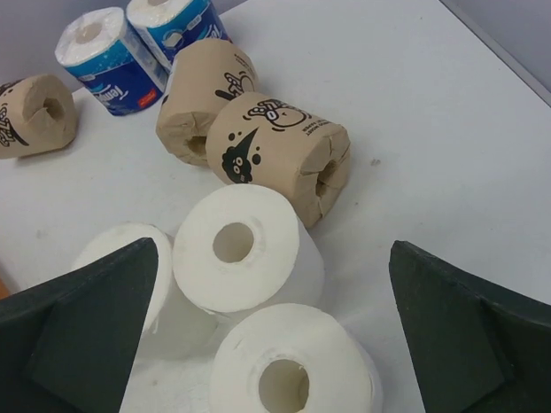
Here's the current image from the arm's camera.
To swap the white roll at (179, 326) and the brown roll at (278, 149), which way should someone at the camera slide the white roll at (179, 326), right or left?
Right.
If the brown roll at (278, 149) slides left in the image, does the sideways gap between it and the white roll at (179, 326) get smaller?
Yes.
